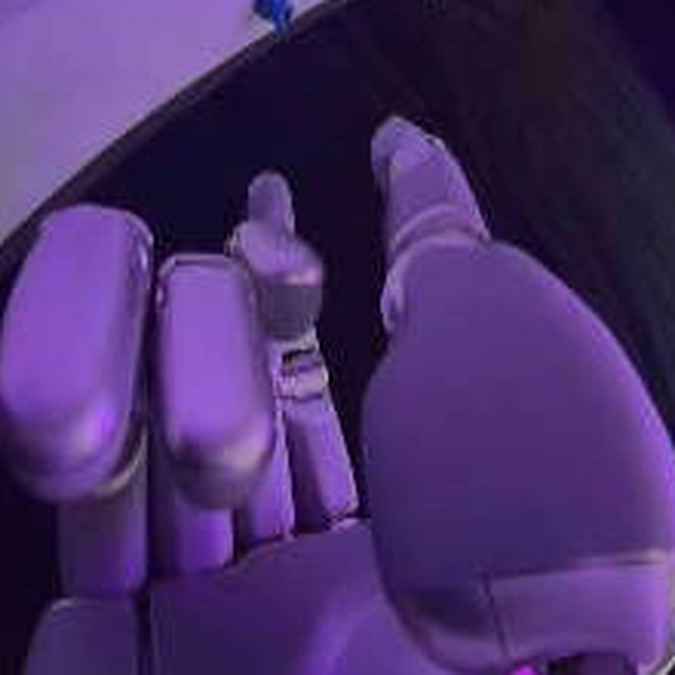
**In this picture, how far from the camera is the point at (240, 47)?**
~0.260 m.

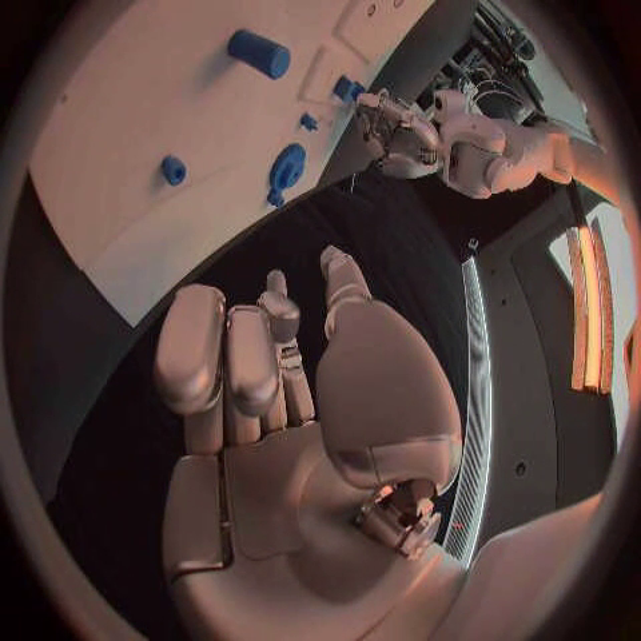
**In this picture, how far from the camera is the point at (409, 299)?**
~1.031 m.

